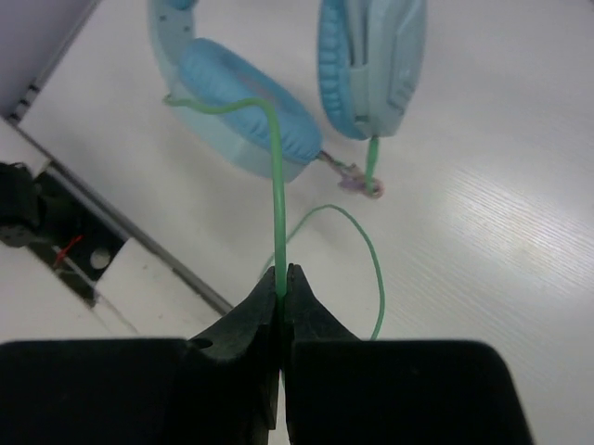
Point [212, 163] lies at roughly 48.7 cm from the camera.
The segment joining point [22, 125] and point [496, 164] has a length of 70.0 cm.
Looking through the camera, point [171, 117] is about 51.6 cm away.
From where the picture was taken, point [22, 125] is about 59.2 cm away.
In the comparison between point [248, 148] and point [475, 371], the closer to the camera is point [475, 371].
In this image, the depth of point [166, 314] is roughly 46.5 cm.
